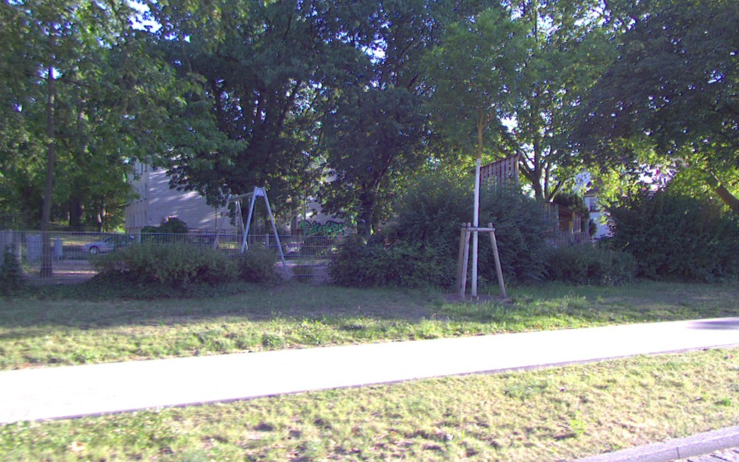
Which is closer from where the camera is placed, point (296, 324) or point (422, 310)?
point (296, 324)

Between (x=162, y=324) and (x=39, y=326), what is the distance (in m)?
1.40

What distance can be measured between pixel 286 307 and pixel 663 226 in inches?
466

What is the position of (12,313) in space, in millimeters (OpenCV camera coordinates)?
(-4628, 1021, 7065)

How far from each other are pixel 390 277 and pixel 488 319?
10.4 feet

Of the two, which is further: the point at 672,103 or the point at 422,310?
the point at 672,103

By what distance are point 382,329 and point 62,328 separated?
4020 millimetres

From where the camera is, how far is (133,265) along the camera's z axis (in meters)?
9.96

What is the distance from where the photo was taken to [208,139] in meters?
12.9

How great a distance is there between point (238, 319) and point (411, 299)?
3.36 m

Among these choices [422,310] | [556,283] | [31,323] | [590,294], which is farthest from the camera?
[556,283]

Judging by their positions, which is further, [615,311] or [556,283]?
[556,283]

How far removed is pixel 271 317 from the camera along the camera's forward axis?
7.63m

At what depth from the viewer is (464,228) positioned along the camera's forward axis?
409 inches

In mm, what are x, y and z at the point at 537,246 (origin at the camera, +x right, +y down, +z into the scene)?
(4289, 380, 14575)

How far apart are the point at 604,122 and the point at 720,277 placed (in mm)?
5057

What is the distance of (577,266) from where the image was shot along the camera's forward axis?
13.9 meters

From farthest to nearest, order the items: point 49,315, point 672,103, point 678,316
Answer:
point 672,103 > point 678,316 > point 49,315

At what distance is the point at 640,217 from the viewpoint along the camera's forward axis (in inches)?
638

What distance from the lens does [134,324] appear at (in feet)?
22.4

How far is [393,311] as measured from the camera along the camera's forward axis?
334 inches

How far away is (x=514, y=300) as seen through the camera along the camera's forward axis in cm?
970

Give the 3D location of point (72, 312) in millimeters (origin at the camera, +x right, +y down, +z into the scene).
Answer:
(-3945, 1041, 7264)
